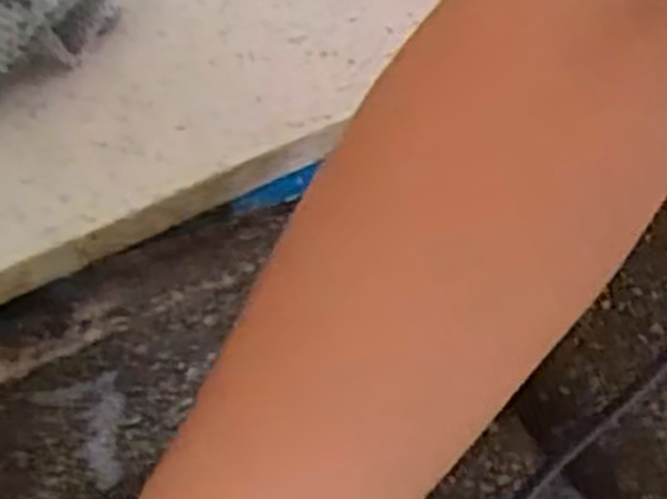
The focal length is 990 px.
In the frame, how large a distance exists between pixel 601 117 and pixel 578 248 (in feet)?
0.110

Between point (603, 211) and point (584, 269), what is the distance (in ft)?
0.050

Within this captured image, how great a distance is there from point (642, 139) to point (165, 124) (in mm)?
146

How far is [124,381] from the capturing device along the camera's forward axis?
33.1 cm

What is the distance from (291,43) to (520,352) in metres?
0.142

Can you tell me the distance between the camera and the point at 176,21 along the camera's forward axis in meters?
0.341

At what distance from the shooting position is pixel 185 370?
351 mm

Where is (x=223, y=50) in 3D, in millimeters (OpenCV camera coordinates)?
(-37, -68, 335)

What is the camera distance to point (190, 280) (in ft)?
1.049

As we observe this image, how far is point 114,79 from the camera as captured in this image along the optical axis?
32.1 centimetres

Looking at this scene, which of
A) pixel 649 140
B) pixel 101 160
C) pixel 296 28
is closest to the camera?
pixel 649 140

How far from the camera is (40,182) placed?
11.54 inches

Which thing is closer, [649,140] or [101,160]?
[649,140]

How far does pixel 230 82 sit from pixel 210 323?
3.21 inches

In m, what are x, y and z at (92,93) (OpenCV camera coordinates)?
(-0.078, -0.051, 0.316)

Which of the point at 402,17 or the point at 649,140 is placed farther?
the point at 402,17

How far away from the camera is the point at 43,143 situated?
302 mm

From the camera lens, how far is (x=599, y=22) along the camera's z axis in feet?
0.730

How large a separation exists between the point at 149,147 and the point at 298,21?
7.6 centimetres

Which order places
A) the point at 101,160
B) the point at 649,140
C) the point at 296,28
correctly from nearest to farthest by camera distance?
1. the point at 649,140
2. the point at 101,160
3. the point at 296,28

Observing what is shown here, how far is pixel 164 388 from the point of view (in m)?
0.353

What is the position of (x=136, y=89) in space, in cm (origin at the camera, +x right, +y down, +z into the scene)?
(-6.4, -5.2, 31.9)

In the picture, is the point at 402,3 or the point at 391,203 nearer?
the point at 391,203
